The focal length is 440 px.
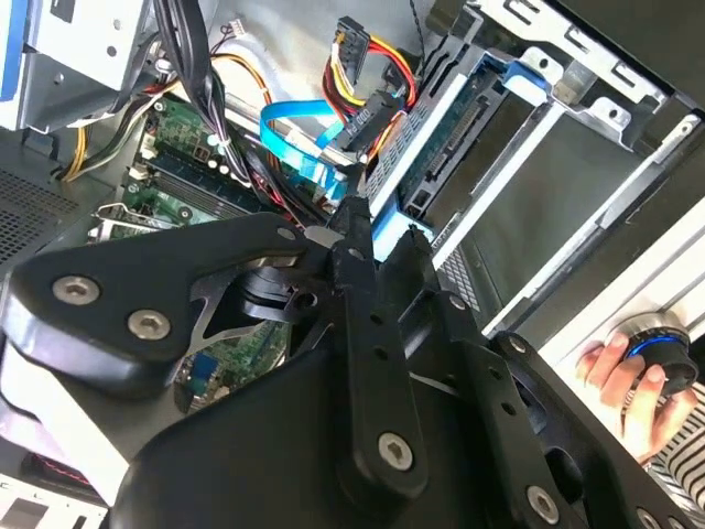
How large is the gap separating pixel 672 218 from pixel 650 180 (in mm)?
19

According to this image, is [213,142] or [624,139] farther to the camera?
[213,142]

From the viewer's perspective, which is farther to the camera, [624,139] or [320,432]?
[624,139]

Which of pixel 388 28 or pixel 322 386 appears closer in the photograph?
pixel 322 386

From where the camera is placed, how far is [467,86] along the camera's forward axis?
0.179 meters

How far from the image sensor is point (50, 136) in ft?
1.087

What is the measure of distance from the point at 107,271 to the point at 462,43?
19.7 cm

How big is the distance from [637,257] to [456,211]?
78mm

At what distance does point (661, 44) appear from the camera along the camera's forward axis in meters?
0.142

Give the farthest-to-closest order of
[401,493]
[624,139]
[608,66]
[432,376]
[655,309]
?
[655,309], [624,139], [608,66], [432,376], [401,493]

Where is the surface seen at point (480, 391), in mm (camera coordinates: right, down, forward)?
(25, 25, 84)

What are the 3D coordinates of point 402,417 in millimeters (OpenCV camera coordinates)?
(8, 25, 69)

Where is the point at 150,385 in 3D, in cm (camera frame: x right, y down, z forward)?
(-3.0, 1.8, 6.5)

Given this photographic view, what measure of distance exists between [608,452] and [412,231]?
87mm

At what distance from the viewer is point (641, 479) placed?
3.33 inches

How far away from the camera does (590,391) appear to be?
0.420 m

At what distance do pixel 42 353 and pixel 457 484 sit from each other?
6.7 cm

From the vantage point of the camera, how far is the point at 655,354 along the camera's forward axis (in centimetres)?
39.3

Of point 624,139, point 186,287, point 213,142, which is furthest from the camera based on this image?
point 213,142

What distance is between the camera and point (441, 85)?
0.643 ft

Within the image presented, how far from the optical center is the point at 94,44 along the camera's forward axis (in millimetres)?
159

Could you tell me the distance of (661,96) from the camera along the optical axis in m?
0.157

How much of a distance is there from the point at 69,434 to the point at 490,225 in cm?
28.9
